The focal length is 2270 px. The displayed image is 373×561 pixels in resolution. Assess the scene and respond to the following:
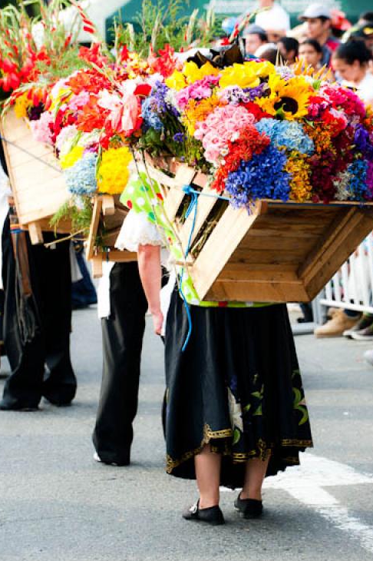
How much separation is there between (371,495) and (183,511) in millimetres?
938

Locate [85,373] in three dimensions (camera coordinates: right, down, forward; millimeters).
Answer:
(-803, 736, 18051)

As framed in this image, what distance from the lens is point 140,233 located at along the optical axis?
32.4 ft

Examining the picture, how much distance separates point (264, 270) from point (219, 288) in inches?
8.6

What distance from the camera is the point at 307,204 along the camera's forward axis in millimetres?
8506

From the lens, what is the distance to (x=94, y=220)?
37.8ft

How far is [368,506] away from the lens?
402 inches

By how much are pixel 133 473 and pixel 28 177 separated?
9.58 feet

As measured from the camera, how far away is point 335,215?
8937 mm

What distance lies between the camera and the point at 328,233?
915cm

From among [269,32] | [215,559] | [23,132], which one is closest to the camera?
[215,559]

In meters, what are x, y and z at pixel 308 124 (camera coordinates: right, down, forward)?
(0.46, -0.59, 8.59)

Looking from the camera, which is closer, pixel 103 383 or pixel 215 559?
pixel 215 559

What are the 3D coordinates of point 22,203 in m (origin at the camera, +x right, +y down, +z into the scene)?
(-1.03, -0.48, 14.23)

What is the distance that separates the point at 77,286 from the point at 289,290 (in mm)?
16508

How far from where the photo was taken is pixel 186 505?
34.6ft

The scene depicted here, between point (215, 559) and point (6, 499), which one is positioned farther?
point (6, 499)

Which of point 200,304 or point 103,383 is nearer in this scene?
point 200,304

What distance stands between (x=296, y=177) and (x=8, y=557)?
6.48 ft

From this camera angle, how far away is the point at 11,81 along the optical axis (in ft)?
45.3

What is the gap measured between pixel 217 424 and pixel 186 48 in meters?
3.07

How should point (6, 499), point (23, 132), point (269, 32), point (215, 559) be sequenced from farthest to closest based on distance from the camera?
point (269, 32)
point (23, 132)
point (6, 499)
point (215, 559)

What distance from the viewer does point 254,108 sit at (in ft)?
27.9
